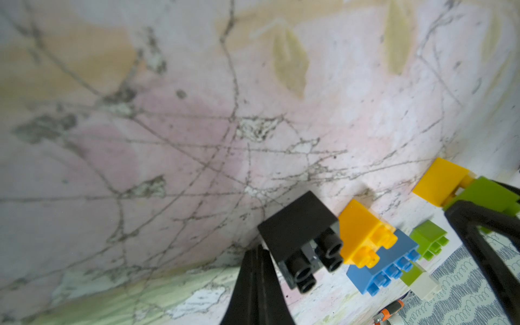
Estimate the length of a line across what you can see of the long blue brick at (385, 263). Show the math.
True span: about 6.9 cm
Edges: (356, 286), (414, 241)
Span in the image = sqrt((414 - 356)^2 + (286 - 241)^2) = 73 px
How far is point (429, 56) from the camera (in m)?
0.082
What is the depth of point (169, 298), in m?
0.083
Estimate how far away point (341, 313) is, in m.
0.255
